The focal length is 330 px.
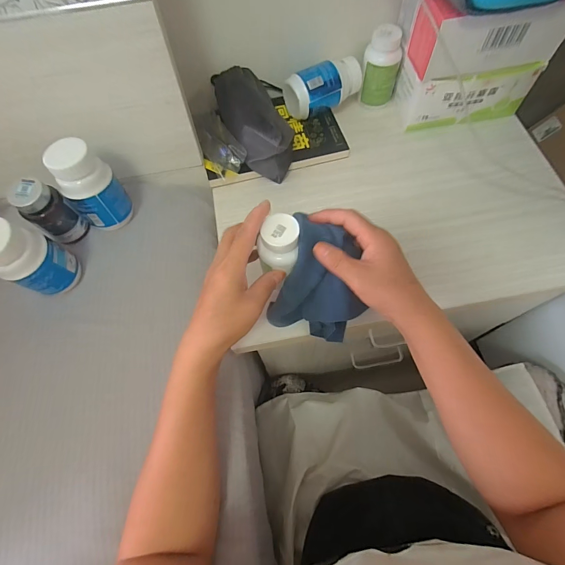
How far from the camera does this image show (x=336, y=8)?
462 millimetres

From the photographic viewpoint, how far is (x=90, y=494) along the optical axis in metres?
0.334

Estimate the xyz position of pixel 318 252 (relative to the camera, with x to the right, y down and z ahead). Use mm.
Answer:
(36, -30, 325)

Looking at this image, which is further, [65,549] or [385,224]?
[385,224]

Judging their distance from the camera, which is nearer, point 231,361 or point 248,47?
point 231,361

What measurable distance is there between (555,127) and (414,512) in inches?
27.56

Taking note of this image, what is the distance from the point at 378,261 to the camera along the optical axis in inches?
12.03

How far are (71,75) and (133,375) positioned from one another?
34.0 cm

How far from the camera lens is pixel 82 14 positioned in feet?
1.050

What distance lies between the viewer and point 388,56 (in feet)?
1.526

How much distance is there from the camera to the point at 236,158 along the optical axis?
0.457 meters

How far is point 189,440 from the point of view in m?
0.299

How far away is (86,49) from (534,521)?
0.596 metres

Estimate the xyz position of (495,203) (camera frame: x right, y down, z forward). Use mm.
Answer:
(287, -107, 443)

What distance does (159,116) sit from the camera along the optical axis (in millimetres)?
396

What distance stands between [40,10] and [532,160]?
610mm

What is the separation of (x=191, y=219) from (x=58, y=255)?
16.5cm

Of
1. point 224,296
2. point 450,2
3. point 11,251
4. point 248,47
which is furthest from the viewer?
point 248,47

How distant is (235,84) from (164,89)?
4.83 inches

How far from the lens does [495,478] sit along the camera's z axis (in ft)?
0.933

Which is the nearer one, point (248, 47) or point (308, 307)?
point (308, 307)

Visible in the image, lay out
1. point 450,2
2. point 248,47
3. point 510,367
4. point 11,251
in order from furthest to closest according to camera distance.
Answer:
point 510,367, point 248,47, point 450,2, point 11,251

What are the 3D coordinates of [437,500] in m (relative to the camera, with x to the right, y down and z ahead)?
(0.183, 0.256, 0.388)
